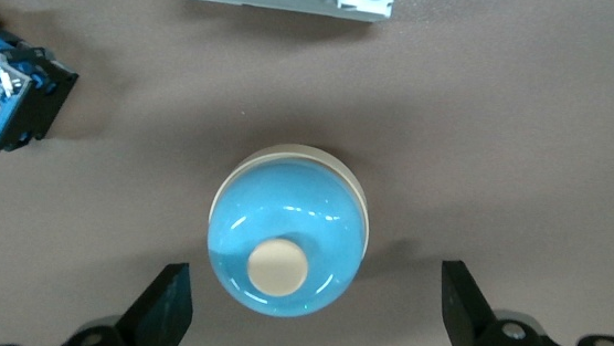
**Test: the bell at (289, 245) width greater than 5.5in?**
No

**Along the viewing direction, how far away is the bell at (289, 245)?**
~5.6in

